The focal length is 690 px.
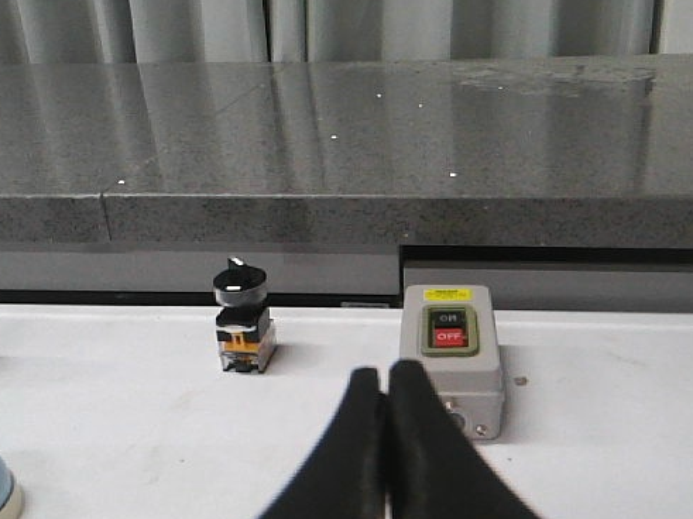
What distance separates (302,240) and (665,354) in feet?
0.874

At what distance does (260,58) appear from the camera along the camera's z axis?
1.102 m

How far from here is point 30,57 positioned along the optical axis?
3.860 ft

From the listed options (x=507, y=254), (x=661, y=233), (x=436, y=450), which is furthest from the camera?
(x=507, y=254)

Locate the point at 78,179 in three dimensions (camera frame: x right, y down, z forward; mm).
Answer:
(-212, -64, 564)

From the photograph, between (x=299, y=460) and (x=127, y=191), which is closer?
(x=299, y=460)

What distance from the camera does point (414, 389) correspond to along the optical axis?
0.332 feet

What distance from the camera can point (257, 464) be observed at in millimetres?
397

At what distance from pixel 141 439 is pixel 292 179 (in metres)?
0.220

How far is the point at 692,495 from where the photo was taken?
35.4 cm

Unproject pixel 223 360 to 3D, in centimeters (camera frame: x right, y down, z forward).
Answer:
(-8.2, 6.7, 47.6)

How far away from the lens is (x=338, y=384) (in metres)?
0.460

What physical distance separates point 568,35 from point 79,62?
0.811 meters

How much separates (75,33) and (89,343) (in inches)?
32.58

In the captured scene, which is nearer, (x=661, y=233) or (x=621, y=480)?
(x=621, y=480)

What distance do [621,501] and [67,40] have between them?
1135 mm

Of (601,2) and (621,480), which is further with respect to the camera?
(601,2)

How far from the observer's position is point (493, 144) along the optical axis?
0.610 metres

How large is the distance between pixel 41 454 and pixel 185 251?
185 mm

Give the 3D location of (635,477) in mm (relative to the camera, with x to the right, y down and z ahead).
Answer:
(153, 115, 368)

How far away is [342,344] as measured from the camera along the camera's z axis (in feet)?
1.649

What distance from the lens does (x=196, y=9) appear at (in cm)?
111.0

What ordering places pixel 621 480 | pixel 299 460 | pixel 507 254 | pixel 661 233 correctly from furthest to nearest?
pixel 507 254, pixel 661 233, pixel 299 460, pixel 621 480
